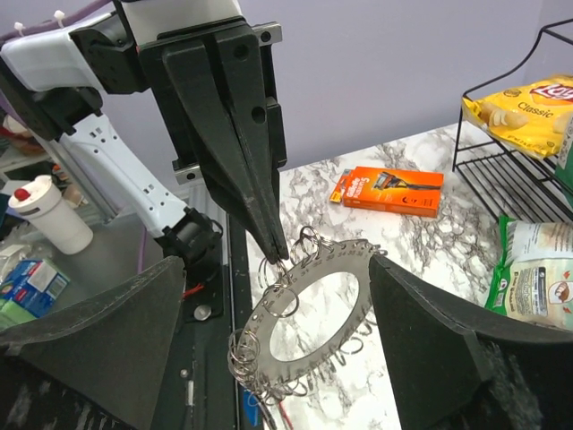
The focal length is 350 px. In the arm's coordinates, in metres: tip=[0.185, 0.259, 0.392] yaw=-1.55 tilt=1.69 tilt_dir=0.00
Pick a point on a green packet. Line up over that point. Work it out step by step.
Green packet: at (532, 281)
Spot straight below the gripper: below the image
Gap right in the image ≈ 0.262 m
Gap up in the image ≈ 0.169 m
Image right, in the arm's axes = (cos(yaw), sin(yaw)) = (cos(-1.55), sin(-1.55)) = (0.021, -1.000)
Image up, in the arm's axes = (-sin(yaw), cos(yaw)) = (1.000, 0.021)
Move = gap right * image right + gap up * image up = 0.262 * (0.021, -1.000) + 0.169 * (1.000, 0.021) = (0.175, -0.258) m
New position = tip + move = (0.185, 0.259) + (0.175, -0.258) = (0.360, 0.001) m
Distance to move = sqrt(0.175^2 + (-0.258)^2) = 0.312 m
Already lined up (within 0.02 m)? 0.312 >= 0.02, so no
